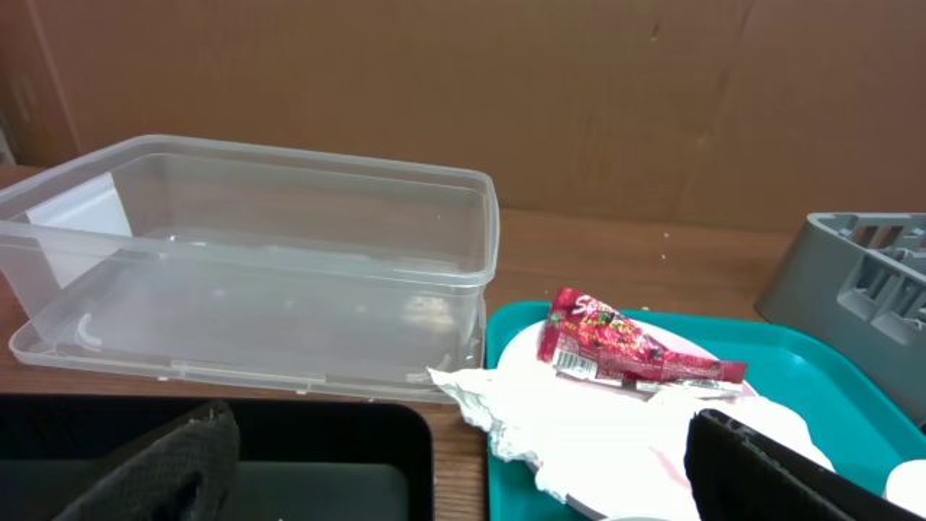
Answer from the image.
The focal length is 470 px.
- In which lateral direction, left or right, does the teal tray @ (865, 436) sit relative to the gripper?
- right
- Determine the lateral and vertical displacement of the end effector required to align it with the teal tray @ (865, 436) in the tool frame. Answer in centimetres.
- right by 28.7 centimetres, down by 18.5 centimetres
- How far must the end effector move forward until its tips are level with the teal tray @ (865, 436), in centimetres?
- 17.3 centimetres
